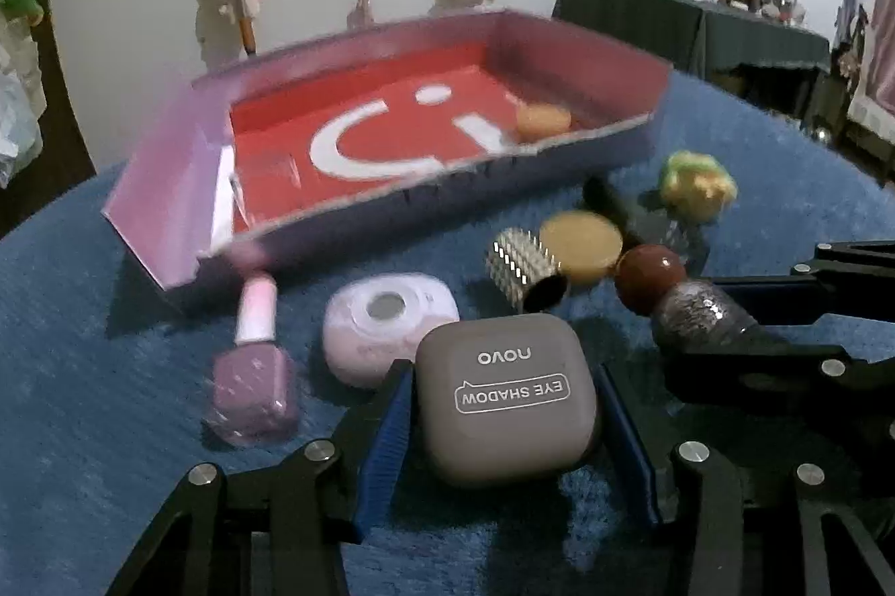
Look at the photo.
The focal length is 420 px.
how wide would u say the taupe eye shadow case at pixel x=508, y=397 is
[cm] 4.7cm
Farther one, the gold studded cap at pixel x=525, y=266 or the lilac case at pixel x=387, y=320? the gold studded cap
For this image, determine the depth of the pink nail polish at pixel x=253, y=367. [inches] 4.9in
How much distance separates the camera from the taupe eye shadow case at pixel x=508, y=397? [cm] 10.3cm
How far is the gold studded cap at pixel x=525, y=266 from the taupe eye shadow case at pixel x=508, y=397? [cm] 6.7cm
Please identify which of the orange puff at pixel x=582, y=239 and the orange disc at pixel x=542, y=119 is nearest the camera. the orange puff
